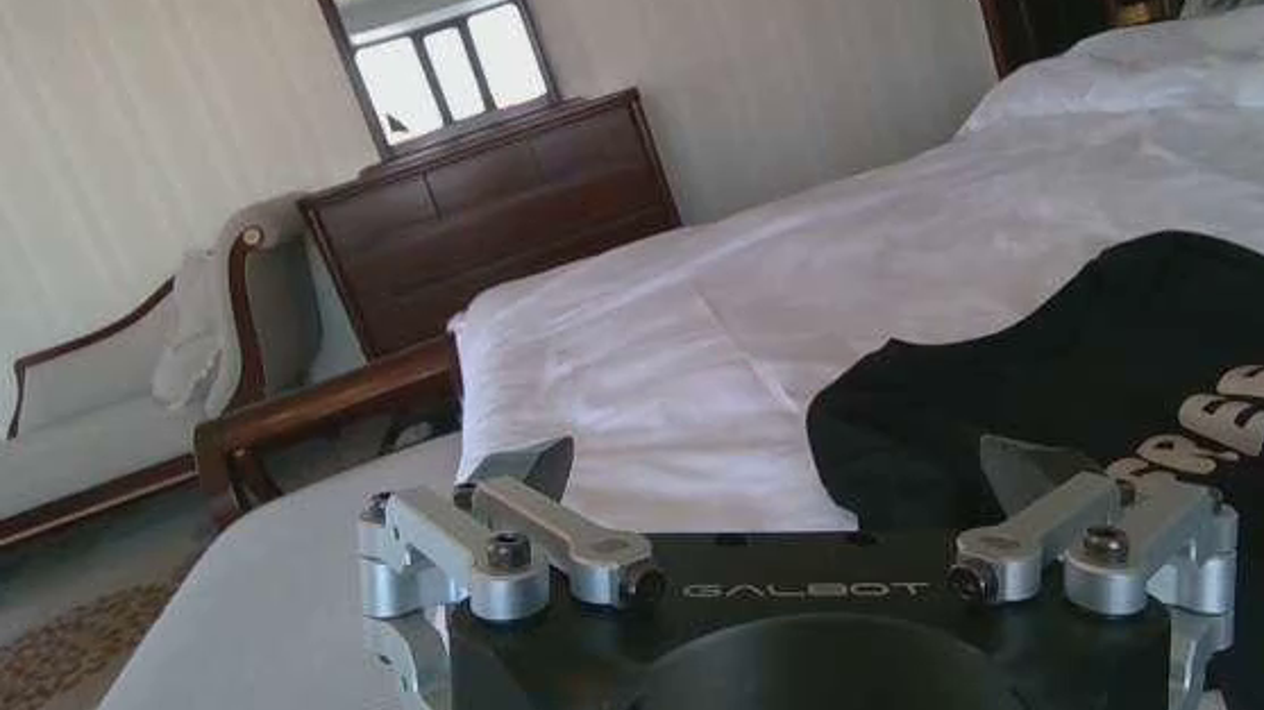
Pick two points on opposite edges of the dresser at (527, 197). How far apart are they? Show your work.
Real size: about 112.8 cm
Opposite edges: (337, 280), (651, 143)
Size in pixels = sqrt((651 - 337)^2 + (280 - 143)^2) = 343 px
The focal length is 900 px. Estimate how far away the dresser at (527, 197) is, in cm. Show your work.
Depth = focal length * real size / size in pixels = 900 * 112.8 / 343 = 296.0 cm
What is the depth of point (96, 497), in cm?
268.8
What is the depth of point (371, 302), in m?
2.954
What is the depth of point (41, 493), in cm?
264.6
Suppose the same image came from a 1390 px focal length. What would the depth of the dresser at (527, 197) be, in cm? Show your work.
Depth = focal length * real size / size in pixels = 1390 * 112.8 / 343 = 457.1 cm
